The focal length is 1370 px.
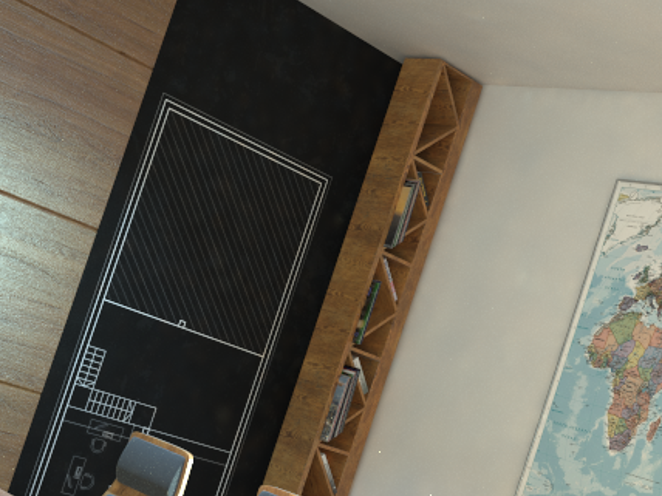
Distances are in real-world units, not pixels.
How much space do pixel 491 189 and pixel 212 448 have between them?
7.63 ft

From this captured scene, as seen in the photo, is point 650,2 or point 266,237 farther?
point 266,237

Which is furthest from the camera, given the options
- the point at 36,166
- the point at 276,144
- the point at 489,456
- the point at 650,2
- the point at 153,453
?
the point at 276,144

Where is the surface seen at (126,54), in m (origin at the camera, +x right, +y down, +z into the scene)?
(-1.10, -1.04, 7.46)

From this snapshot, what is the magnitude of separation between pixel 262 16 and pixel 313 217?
128 cm

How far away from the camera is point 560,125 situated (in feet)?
26.9

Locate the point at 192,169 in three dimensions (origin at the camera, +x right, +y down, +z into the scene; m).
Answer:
(-0.80, -0.45, 7.94)

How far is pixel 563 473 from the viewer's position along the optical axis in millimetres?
7333

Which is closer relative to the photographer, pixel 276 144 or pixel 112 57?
pixel 112 57

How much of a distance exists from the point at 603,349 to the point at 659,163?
3.56 feet

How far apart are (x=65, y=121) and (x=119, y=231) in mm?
735

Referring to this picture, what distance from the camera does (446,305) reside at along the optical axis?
8.37 metres

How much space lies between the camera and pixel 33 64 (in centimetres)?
711

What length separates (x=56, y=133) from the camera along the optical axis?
7.24 m

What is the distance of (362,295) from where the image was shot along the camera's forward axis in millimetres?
8259

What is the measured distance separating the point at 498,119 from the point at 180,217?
2105 mm

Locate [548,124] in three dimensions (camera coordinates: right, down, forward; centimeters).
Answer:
(130, -74, 826)

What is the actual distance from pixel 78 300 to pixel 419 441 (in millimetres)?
2199

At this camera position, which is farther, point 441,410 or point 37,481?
point 441,410

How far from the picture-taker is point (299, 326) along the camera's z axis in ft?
28.2

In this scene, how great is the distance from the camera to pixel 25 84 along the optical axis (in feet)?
23.3

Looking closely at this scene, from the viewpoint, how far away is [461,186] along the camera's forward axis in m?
8.61

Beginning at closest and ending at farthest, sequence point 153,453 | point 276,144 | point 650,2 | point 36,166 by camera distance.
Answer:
point 153,453, point 650,2, point 36,166, point 276,144
